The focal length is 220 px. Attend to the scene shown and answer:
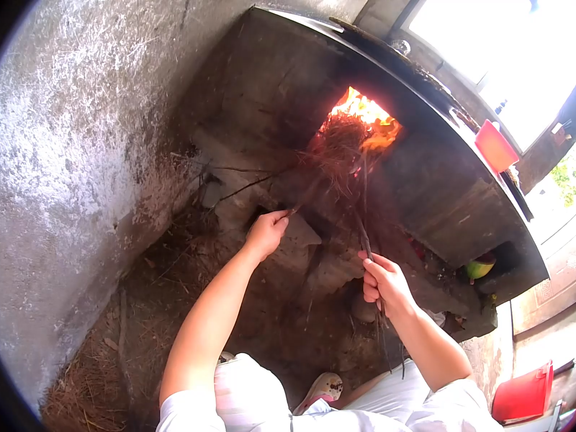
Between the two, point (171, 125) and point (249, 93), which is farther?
point (249, 93)

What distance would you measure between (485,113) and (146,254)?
7.475ft

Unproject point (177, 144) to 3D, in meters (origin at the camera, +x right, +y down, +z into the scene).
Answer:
(-0.309, -0.195, 0.535)

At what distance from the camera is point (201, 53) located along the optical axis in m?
0.369

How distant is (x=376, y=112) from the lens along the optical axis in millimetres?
712

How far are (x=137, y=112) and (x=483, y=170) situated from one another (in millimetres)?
785

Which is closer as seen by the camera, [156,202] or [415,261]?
[415,261]

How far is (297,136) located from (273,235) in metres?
0.311

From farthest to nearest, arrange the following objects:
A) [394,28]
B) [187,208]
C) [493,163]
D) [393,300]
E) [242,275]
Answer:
[394,28] → [187,208] → [493,163] → [242,275] → [393,300]

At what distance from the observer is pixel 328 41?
35.8 cm

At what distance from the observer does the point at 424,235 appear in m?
0.592

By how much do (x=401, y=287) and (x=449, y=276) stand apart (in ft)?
1.545

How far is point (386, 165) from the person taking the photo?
0.521 m

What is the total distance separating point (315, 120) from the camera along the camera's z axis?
0.517 meters

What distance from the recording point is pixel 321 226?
1.935ft

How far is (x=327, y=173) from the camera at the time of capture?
0.524 meters

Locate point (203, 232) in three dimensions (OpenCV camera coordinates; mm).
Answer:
(-318, 64, 789)

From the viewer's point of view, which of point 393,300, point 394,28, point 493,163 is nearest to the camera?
point 393,300

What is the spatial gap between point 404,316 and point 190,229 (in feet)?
2.484

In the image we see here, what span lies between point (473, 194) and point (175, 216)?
3.196ft

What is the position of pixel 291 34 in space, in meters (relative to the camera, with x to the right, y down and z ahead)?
(-0.001, -0.409, 0.374)

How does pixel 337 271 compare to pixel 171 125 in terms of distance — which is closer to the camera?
pixel 171 125

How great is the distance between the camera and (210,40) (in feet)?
1.166
